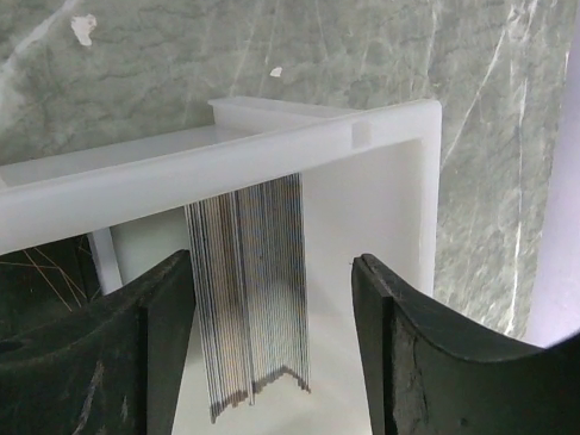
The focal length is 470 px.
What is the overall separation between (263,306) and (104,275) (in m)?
0.058

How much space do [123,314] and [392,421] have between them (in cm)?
5.9

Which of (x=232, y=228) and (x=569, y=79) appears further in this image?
(x=569, y=79)

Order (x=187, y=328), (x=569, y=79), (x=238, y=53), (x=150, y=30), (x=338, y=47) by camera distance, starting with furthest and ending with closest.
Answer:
(x=569, y=79) → (x=338, y=47) → (x=238, y=53) → (x=150, y=30) → (x=187, y=328)

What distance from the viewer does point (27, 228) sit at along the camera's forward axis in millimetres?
88

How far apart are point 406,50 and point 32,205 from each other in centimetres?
20.3

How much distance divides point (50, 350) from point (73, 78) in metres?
0.107

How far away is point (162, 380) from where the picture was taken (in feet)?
0.365

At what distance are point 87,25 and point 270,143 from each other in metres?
0.083

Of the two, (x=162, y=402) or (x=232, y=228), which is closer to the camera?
(x=162, y=402)

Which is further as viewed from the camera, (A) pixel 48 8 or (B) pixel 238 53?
(B) pixel 238 53

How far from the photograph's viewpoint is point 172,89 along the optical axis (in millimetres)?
171

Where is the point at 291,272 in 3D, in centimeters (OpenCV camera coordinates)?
(0.0, 2.0, 17.4)

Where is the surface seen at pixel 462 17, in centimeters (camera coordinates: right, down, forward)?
(9.7, -11.2, 25.7)

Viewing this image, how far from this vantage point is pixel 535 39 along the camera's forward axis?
30.9cm

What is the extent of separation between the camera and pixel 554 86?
0.340 m

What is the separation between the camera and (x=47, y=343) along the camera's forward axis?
0.252ft

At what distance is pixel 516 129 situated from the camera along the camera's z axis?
32.2 cm

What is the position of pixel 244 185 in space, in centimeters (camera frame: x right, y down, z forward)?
(-1.1, -0.8, 11.4)

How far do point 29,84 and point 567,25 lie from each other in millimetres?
350

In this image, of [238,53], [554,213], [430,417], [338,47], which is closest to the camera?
[430,417]

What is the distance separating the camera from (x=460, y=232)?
12.34 inches

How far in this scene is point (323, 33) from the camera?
8.05 inches
